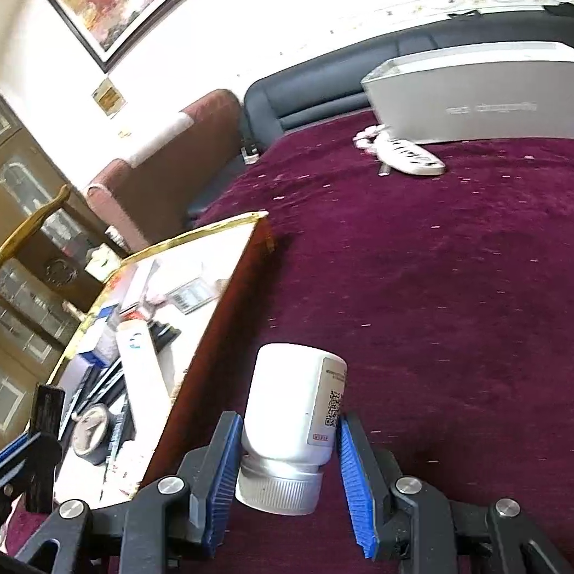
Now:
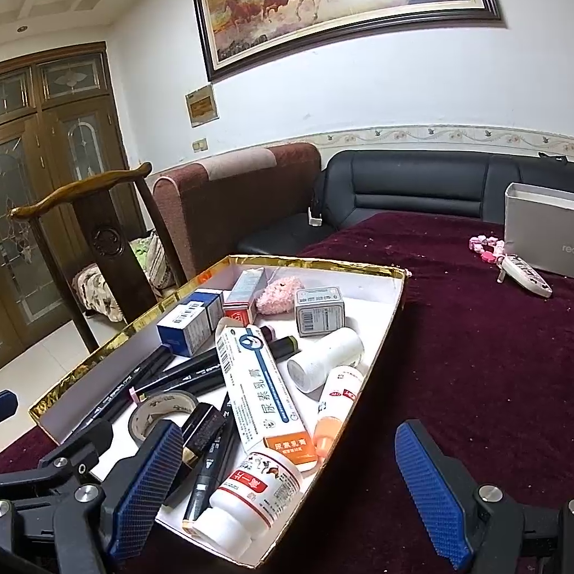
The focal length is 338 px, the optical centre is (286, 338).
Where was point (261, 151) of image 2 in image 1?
[175, 117]
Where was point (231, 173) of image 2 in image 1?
[152, 152]
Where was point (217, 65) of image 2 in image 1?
[105, 57]
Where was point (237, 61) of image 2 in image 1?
[121, 44]
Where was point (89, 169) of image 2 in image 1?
[35, 201]
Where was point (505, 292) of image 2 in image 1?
[388, 185]
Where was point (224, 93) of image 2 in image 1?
[122, 78]
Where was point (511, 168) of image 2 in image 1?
[423, 39]
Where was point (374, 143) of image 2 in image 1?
[282, 63]
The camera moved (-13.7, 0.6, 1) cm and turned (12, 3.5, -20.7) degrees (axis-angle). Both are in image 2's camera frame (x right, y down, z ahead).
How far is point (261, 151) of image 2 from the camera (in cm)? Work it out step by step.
Same point in image 1: (175, 117)
Lens distortion: too large to triangulate
Estimated depth ≈ 141.8 cm
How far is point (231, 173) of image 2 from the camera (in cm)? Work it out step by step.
Same point in image 1: (152, 152)
Lens distortion: too large to triangulate
Estimated depth ≈ 128.2 cm
